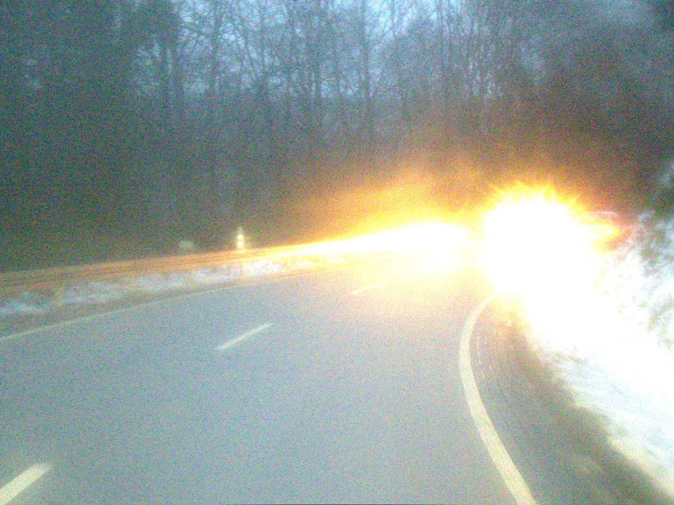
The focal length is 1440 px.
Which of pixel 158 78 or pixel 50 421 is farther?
pixel 158 78

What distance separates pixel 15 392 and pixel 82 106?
27920mm

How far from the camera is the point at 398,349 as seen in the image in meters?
17.4

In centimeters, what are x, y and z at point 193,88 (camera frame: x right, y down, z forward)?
(-485, -551, 4859)

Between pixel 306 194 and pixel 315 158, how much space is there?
5564 millimetres

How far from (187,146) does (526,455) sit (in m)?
36.9

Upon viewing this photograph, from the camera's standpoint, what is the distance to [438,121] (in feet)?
228

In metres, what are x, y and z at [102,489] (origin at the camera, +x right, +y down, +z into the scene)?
(-1.32, 1.33, 8.11)

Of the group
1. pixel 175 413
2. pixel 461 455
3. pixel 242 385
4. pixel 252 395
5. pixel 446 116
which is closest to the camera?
pixel 461 455

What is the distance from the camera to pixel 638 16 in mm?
39992

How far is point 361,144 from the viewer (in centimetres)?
6144

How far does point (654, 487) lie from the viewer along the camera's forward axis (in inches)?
310

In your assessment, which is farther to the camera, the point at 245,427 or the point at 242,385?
the point at 242,385

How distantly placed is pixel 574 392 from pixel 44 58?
28998 millimetres

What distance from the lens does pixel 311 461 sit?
935 centimetres

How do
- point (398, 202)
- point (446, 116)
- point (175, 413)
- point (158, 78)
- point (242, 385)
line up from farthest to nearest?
1. point (446, 116)
2. point (398, 202)
3. point (158, 78)
4. point (242, 385)
5. point (175, 413)

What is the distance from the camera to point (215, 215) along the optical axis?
146 ft

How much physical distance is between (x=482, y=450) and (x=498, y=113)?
65709 mm

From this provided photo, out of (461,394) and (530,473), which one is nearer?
(530,473)

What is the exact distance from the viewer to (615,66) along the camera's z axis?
76.3m

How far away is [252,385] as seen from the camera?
44.3 feet

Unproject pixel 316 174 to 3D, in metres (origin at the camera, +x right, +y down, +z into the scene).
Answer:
(-0.82, -3.07, 56.73)

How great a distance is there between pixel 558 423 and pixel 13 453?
430cm
